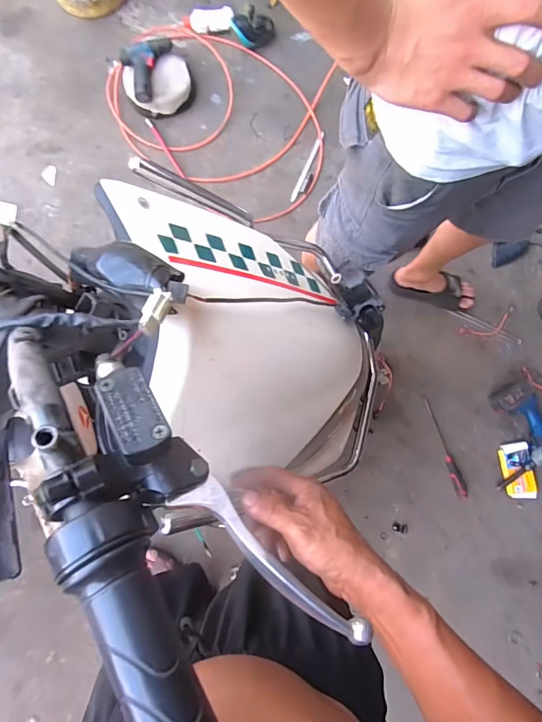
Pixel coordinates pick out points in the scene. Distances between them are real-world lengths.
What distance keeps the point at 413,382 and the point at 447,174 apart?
842 mm

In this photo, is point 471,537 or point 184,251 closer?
point 184,251

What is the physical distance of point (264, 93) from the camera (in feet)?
4.878

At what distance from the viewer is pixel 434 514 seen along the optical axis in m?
1.204

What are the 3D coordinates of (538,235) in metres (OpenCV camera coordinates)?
(0.894, -0.420, 1.399)

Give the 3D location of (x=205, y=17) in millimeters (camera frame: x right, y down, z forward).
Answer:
(-231, -1220, 1476)

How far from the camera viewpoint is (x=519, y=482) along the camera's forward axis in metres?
1.216

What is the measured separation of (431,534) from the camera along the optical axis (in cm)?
119.2

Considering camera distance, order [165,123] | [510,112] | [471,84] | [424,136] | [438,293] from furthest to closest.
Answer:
[165,123] > [438,293] > [424,136] > [510,112] > [471,84]

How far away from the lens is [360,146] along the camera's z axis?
57.6 cm

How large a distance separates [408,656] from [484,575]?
1.040 meters

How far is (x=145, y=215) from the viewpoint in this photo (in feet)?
1.413

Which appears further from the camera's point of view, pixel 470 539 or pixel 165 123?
pixel 165 123

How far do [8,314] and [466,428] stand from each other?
1.244 metres

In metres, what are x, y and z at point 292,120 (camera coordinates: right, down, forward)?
(0.075, -0.843, 1.462)

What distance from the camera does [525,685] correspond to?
43.82 inches

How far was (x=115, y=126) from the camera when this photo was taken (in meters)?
1.424

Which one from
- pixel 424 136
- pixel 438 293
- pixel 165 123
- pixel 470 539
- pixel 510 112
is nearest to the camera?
pixel 510 112

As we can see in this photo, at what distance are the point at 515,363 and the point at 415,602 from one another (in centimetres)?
119.2

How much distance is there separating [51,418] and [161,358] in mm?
160

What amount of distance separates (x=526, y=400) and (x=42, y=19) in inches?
82.87

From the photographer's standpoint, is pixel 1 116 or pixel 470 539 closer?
pixel 470 539

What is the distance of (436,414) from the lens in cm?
127.4
